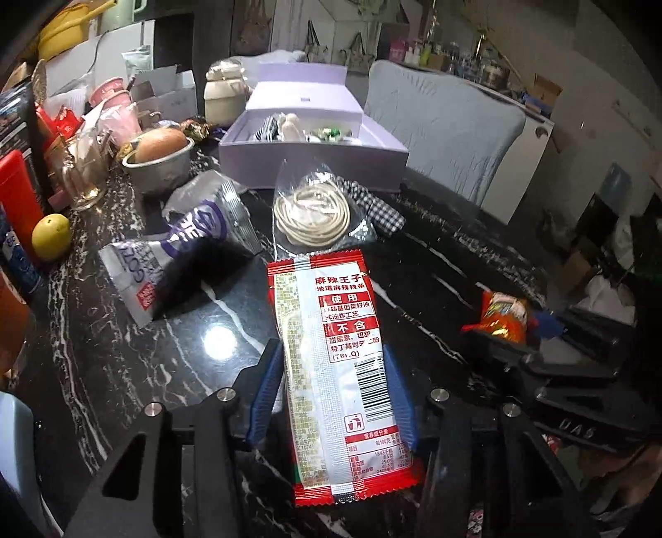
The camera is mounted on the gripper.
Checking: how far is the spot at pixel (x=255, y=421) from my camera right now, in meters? 0.069 meters
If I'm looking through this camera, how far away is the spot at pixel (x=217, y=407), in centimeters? 7.0 centimeters
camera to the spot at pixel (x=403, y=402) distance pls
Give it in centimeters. 8.0 centimeters
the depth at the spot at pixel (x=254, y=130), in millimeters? 399 millimeters
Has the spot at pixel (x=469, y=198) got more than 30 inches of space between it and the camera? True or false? false
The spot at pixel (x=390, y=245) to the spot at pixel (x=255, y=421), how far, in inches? 7.7 inches
